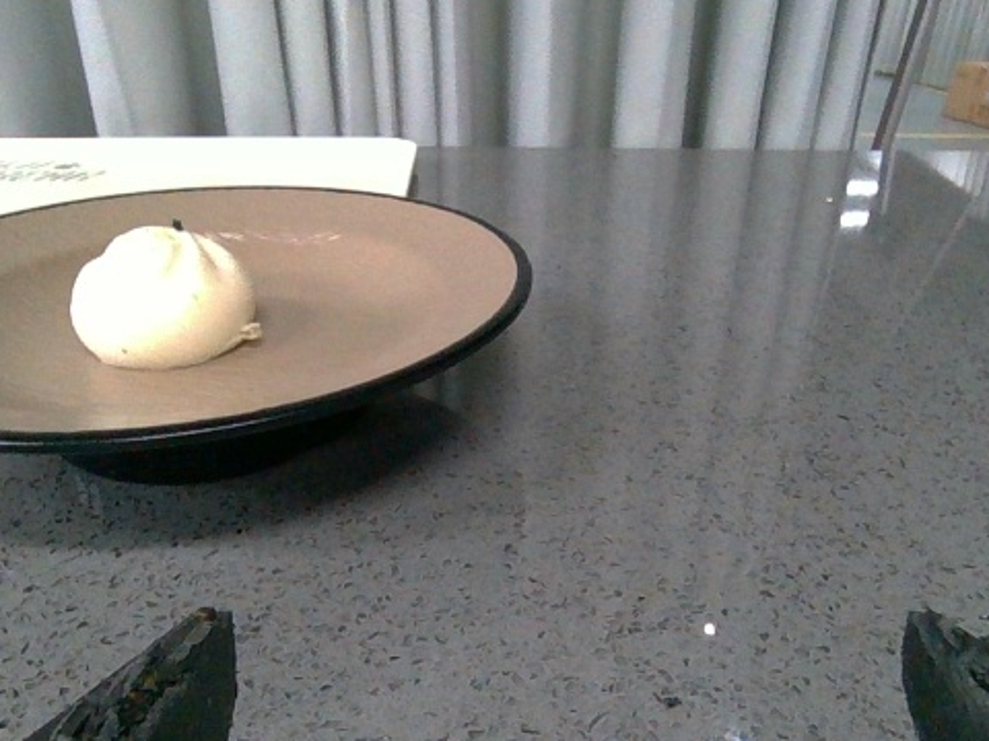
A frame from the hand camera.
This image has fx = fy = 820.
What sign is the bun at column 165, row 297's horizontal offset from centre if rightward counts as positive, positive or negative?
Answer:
Negative.
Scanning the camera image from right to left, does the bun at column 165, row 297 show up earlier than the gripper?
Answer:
No.
